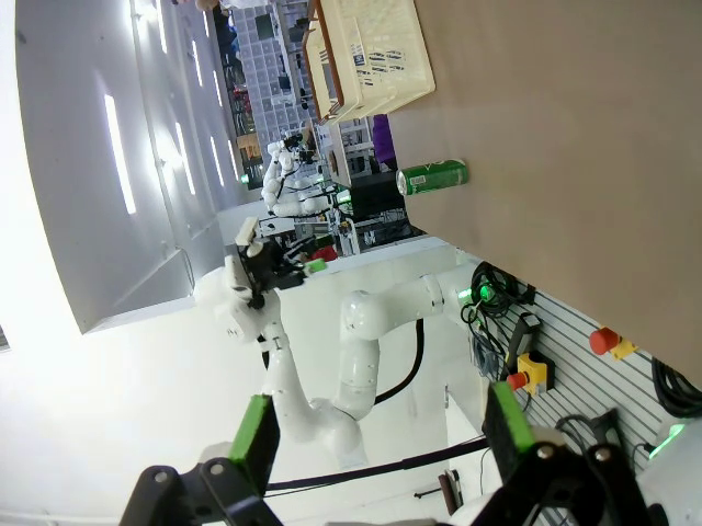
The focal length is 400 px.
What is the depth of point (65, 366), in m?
1.89
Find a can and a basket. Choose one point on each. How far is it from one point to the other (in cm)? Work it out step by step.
Can: pixel (430, 176), depth ≈ 70.9 cm
Basket: pixel (368, 49), depth ≈ 69.9 cm
Gap across the image ≈ 28.7 cm
Depth gap = 70.9 - 69.9 = 1.0 cm
Total distance = √(gap across the image² + depth gap²) = √(28.7² + 1.0²) = 28.7 cm
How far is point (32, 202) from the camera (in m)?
1.61
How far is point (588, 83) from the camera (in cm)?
35.3
